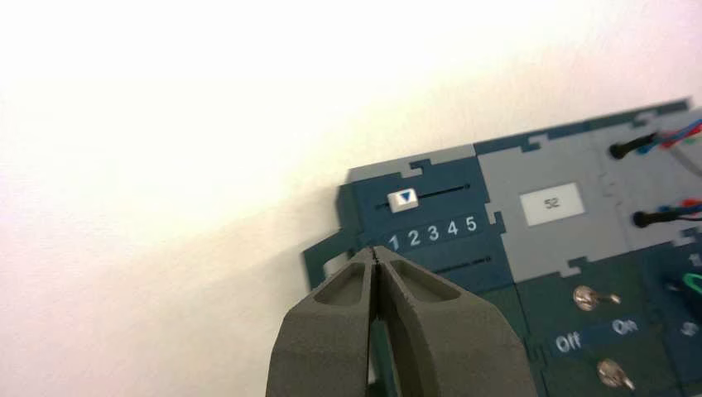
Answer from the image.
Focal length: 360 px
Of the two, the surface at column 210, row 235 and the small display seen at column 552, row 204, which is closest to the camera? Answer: the small display seen at column 552, row 204
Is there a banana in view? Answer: No, there isn't.
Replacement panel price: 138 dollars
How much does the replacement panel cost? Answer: 138 dollars
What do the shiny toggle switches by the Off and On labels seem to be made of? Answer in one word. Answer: Metal
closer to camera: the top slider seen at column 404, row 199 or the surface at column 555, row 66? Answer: the top slider seen at column 404, row 199
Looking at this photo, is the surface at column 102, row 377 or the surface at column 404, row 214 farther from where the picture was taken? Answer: the surface at column 102, row 377
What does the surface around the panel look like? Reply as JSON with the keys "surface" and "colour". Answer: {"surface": "plain, flat surface", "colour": "white or cream"}
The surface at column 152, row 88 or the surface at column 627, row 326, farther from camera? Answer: the surface at column 152, row 88
